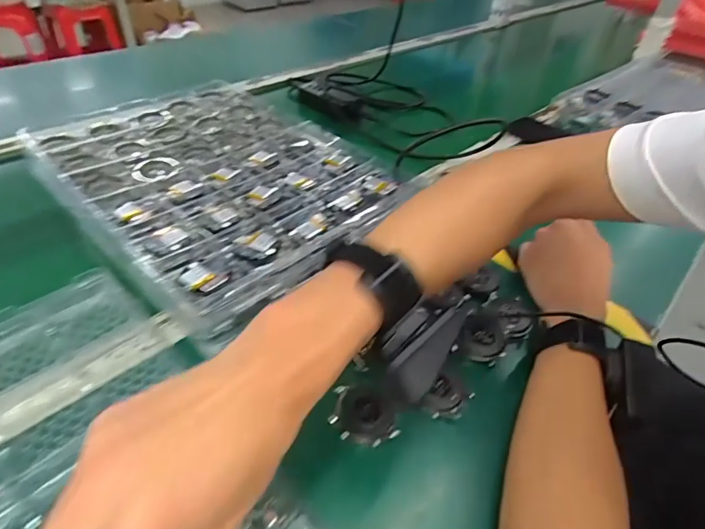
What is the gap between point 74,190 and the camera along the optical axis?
478 millimetres

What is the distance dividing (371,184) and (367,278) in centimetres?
27.8

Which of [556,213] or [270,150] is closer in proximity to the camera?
[556,213]

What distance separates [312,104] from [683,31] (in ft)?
3.44

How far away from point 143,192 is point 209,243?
135 mm

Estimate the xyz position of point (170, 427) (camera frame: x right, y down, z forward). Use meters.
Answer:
(-0.074, 0.066, 0.179)

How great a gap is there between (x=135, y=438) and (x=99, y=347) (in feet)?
0.75

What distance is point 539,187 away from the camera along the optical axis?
303 mm

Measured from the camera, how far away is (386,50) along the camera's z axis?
104.2 cm

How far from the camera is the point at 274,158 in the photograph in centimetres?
55.0

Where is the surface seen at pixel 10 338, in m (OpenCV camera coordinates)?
(-0.285, 0.061, 0.364)

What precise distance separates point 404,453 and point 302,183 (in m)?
0.31

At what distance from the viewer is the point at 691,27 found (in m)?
1.11

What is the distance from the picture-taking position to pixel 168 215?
1.479ft

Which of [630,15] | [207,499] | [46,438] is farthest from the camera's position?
[630,15]

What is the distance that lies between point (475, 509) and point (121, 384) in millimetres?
286

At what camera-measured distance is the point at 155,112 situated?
63.3 centimetres

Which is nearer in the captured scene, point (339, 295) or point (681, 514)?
point (339, 295)

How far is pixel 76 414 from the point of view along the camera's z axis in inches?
13.01

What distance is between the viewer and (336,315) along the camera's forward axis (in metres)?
0.23

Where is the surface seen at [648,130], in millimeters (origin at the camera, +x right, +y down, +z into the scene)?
(198, -90, 284)

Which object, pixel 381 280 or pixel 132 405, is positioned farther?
pixel 381 280

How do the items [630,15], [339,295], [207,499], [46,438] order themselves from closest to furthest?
[207,499]
[339,295]
[46,438]
[630,15]
